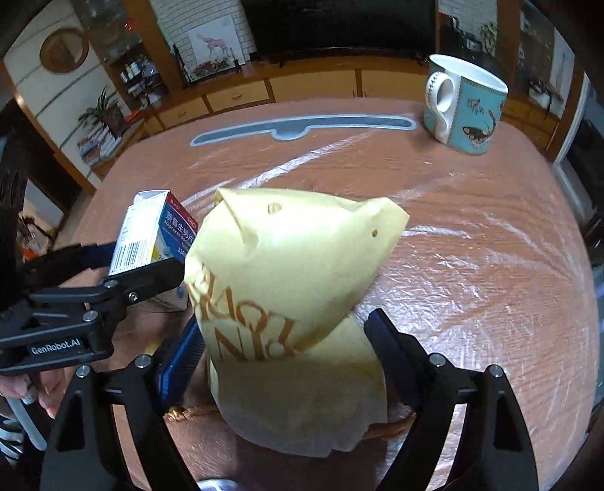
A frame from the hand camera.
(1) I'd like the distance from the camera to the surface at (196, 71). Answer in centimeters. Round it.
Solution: 127 cm
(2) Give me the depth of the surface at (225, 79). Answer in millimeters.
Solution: 1267 mm
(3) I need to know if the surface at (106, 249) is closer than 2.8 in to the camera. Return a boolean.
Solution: false
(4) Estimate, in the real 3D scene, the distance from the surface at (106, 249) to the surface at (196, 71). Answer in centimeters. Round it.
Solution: 190 cm
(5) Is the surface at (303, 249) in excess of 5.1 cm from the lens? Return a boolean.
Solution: true
